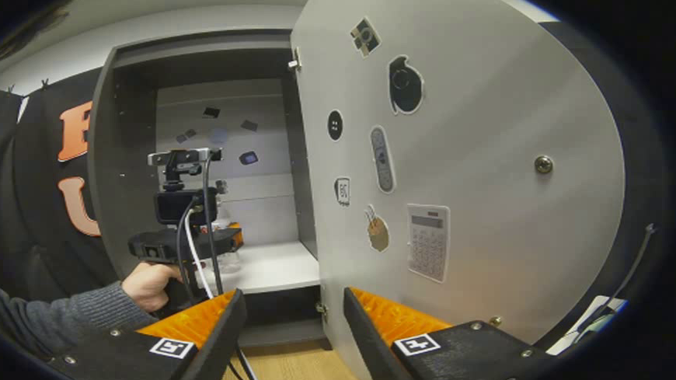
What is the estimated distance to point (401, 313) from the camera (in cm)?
11.4

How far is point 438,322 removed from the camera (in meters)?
0.10

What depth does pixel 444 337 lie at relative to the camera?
0.08m

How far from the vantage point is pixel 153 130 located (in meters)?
0.53

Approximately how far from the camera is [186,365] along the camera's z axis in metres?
0.05

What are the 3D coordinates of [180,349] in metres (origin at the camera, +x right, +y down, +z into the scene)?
(-0.053, 0.067, 0.058)

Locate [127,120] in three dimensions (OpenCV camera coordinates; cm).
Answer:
(-46.0, -18.7, 38.6)

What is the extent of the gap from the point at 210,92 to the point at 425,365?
2.697 ft

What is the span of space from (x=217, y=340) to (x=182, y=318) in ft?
0.08

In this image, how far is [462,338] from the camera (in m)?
0.07

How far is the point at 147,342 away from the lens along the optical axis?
0.06m

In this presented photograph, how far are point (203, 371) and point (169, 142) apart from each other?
757mm

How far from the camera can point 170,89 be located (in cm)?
57.3

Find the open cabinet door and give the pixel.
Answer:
[460,168]
